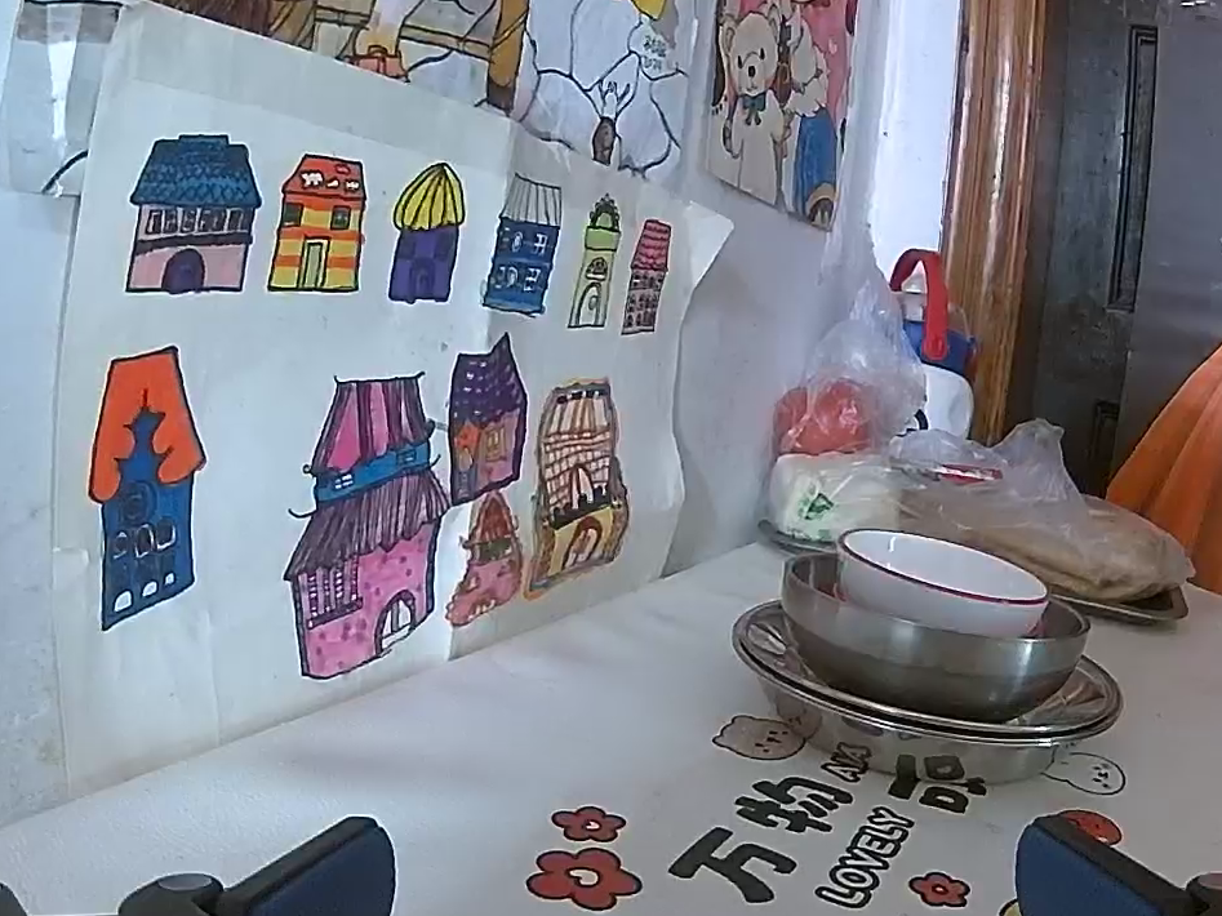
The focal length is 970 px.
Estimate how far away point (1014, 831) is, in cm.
32.7
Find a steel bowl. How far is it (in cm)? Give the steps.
Position in the image: (891, 662)
Opposite edges: (785, 615), (1071, 674)
Span in the image = sqrt((1071 - 785)**2 + (674 - 615)**2) = 292 px
Physical span ~ 11.4 cm
Distance from the camera = focal length * physical span / span in the image = 970 * 11.4 / 292 = 37.9 cm
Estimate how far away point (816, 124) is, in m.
0.67
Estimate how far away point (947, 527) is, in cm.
65.2
